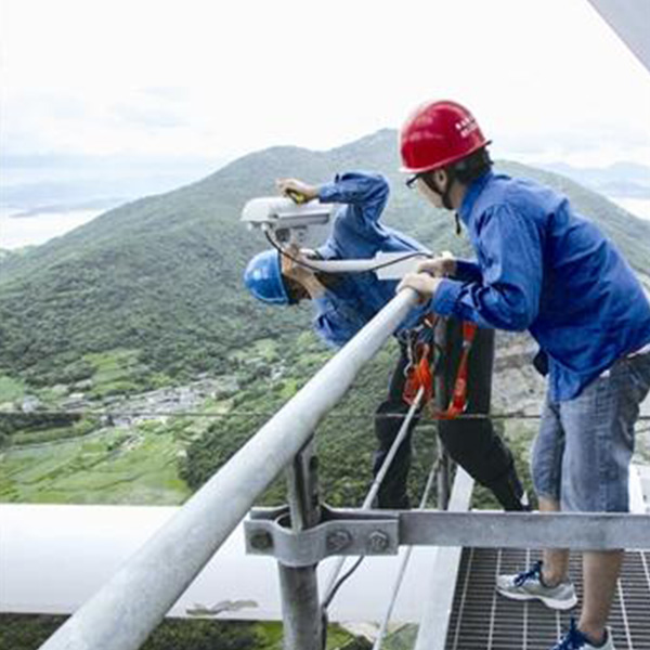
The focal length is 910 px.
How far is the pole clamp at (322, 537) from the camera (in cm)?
80.1
